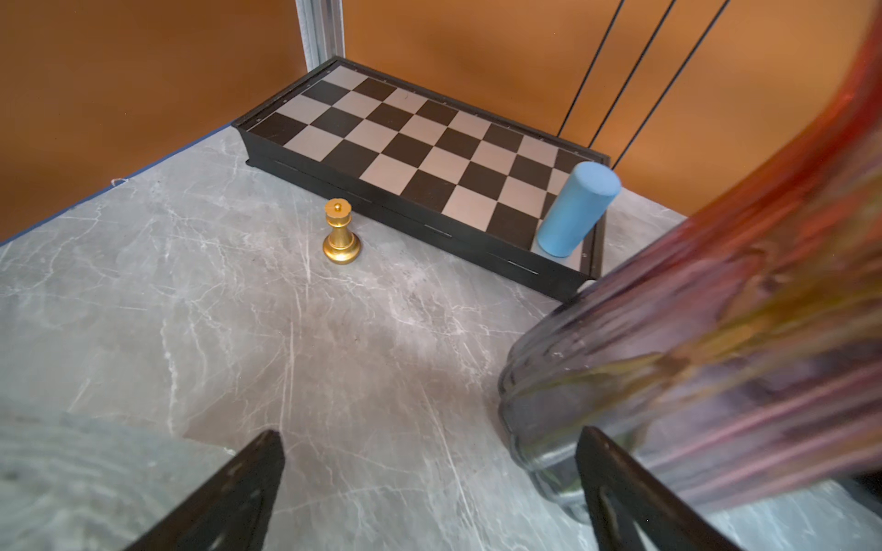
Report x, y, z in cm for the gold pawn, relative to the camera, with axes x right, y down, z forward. (-6.8, -1.7, 23.4)
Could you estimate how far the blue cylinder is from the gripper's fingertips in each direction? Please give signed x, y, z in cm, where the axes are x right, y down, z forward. (9.6, -9.7, 8.8)
